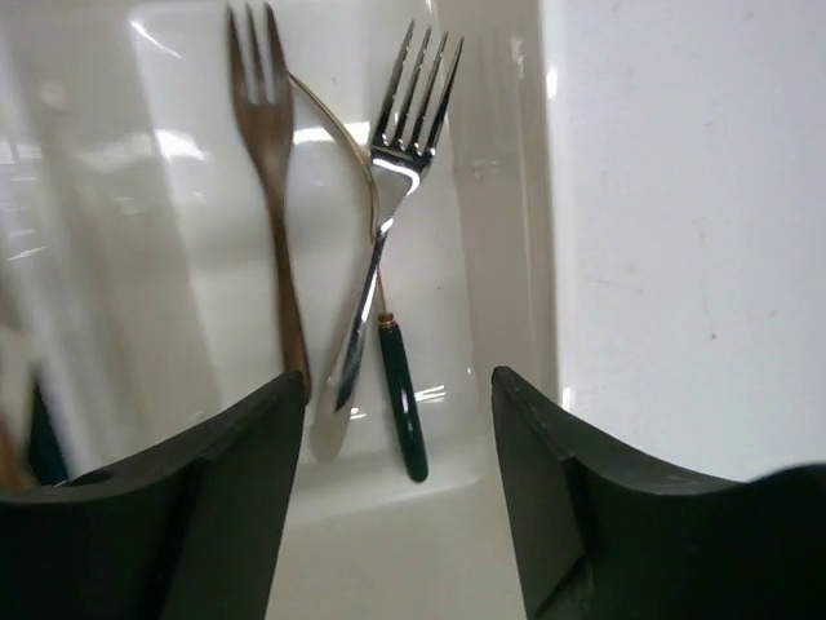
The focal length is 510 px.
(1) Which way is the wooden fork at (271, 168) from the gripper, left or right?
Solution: left
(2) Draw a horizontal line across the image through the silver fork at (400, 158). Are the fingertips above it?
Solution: no
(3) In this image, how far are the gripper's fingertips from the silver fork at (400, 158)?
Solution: approx. 107 millimeters
